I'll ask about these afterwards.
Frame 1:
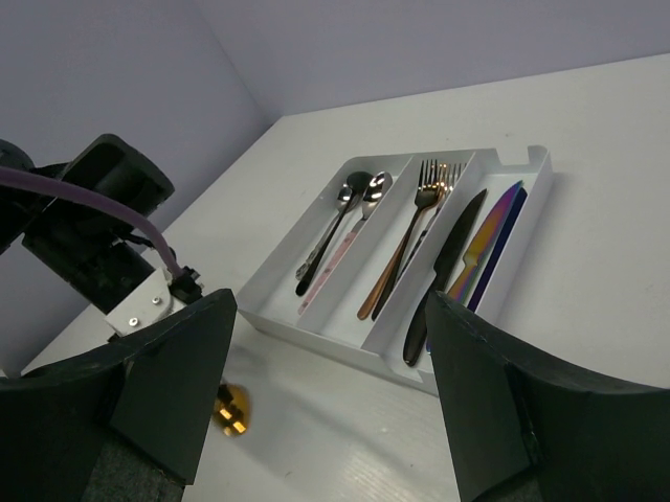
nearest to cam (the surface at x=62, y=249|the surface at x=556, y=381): The surface at x=556, y=381
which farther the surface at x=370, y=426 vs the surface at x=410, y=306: The surface at x=410, y=306
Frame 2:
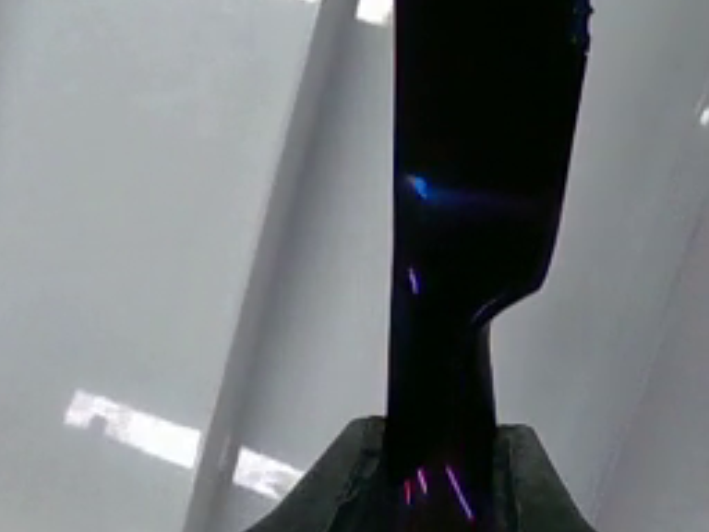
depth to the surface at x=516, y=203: 11.8 cm
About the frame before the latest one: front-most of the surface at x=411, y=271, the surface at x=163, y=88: The surface at x=411, y=271
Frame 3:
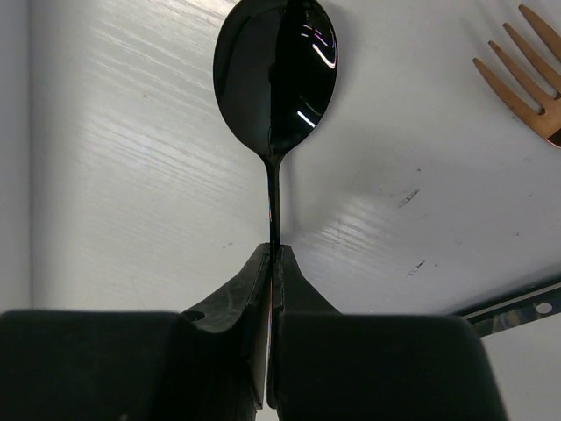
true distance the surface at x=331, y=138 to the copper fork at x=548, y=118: 7.5 cm
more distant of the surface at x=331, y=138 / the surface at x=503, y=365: The surface at x=503, y=365
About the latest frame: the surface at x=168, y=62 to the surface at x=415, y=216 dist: 11.3 cm
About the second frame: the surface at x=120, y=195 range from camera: 25.0 cm
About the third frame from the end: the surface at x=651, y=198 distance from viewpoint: 34.4 cm
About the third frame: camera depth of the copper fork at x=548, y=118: 11.8 cm
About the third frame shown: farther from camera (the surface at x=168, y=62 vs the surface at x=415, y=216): The surface at x=415, y=216
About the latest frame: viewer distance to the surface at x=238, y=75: 11.9 cm
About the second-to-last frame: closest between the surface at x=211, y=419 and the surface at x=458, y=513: The surface at x=458, y=513
